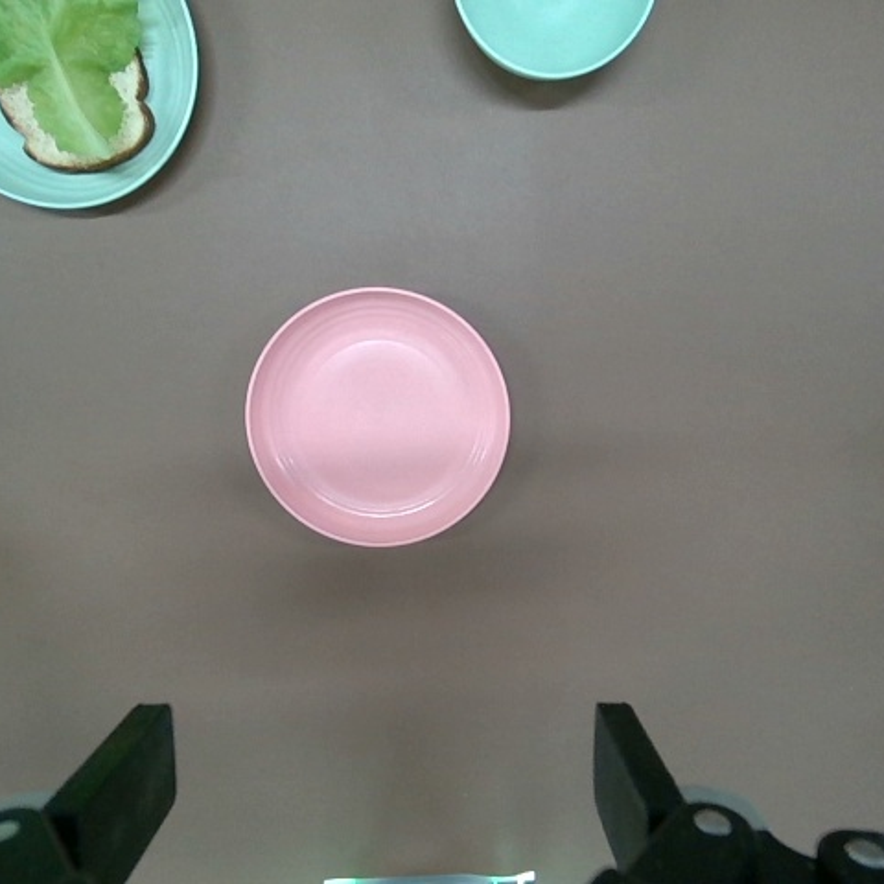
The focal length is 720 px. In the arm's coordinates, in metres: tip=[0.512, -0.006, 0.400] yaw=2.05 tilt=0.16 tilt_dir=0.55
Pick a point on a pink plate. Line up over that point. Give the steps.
Pink plate: at (378, 413)
Where the gripper would land: (411, 404)
Offset right in the picture ≈ -0.026 m
Offset up in the picture ≈ -0.007 m
Picture right, in the arm's axes = (cos(yaw), sin(yaw)) = (cos(2.05), sin(2.05)) = (-0.461, 0.887)
Picture up, in the arm's axes = (-sin(yaw), cos(yaw)) = (-0.887, -0.461)
Move = offset right × picture right + offset up × picture up = -0.026 × (-0.461, 0.887) + (-0.007) × (-0.887, -0.461) = (0.018, -0.020) m
New position = tip + move = (0.512, -0.006) + (0.018, -0.020) = (0.530, -0.026) m
Length of the move = √(0.018² + (-0.020)²) = 0.027 m
Lined up before the move (within 0.02 m)? 0.027 ≥ 0.02, so no
